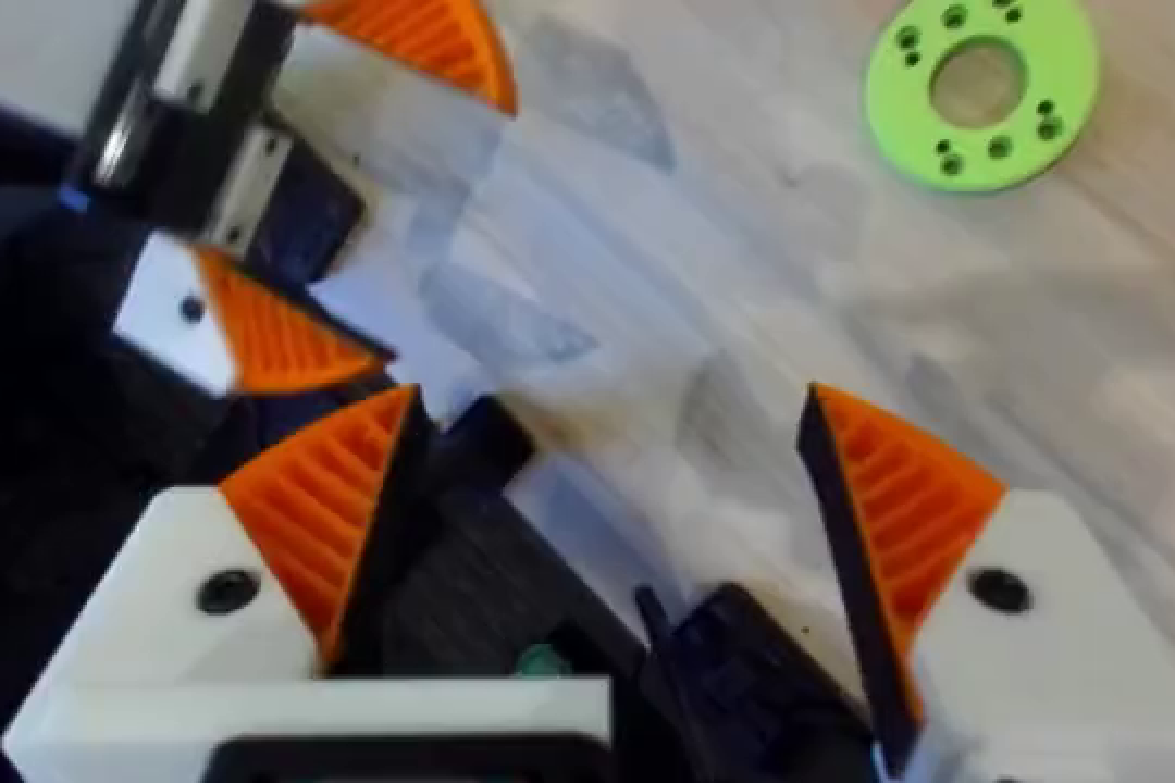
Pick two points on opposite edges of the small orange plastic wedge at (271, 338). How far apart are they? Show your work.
Actual size ≈ 3.5 cm
Opposite edges: (240, 390), (293, 305)
Apparent size = √((293 - 240)² + (390 - 305)²) = 100 px
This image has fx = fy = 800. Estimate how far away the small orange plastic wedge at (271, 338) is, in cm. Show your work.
Depth = focal length · actual size / apparent size = 800 · 3.5 / 100 = 28.0 cm
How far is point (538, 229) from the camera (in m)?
0.44
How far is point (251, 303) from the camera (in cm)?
28.3
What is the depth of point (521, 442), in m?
0.45
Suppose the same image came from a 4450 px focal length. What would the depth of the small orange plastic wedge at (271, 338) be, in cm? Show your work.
Depth = focal length · actual size / apparent size = 4450 · 3.5 / 100 = 155.8 cm
